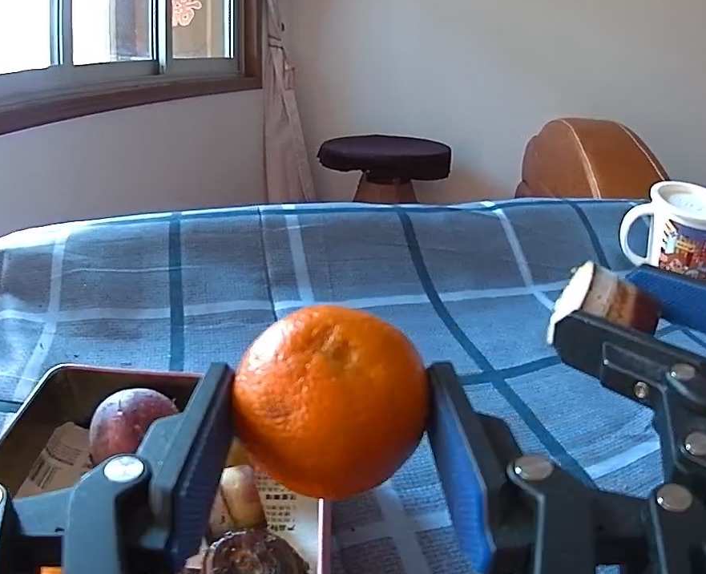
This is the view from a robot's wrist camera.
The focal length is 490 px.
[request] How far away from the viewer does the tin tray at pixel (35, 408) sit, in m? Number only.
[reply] 0.20
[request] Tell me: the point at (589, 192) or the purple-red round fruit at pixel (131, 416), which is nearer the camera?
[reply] purple-red round fruit at pixel (131, 416)
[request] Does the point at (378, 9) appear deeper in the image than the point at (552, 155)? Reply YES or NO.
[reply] YES.
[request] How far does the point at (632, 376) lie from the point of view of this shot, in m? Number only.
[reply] 0.12
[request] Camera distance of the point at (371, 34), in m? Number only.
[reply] 2.29
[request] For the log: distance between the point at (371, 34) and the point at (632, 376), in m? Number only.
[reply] 2.54
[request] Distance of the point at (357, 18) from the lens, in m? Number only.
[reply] 2.26
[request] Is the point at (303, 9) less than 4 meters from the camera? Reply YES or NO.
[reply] YES.
